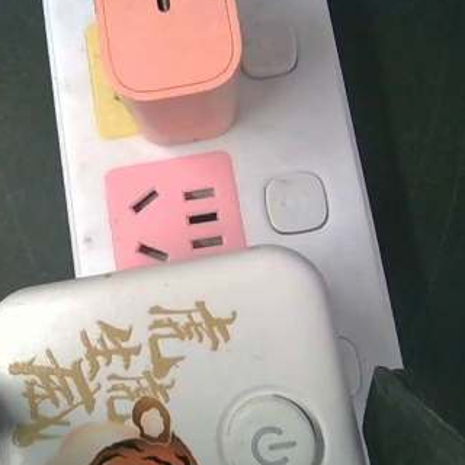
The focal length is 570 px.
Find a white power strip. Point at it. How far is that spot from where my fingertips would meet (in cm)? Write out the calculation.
Where the fingertips would meet: pixel (180, 400), depth ≈ 9.6 cm
White power strip: pixel (291, 146), depth ≈ 14.6 cm
Ahead = object depth - fingertip depth = 14.6 - 9.6 = 5.0 cm
Right of the fingertips ≈ 3.0 cm
Down from the fingertips ≈ -4.8 cm
Distance = √(ahead² + right² + down²) = √(5.0² + 3.0² + (-4.8)²) = 7.6 cm
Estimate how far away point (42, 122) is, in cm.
18.5
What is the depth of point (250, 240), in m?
0.143
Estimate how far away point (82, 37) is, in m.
0.156
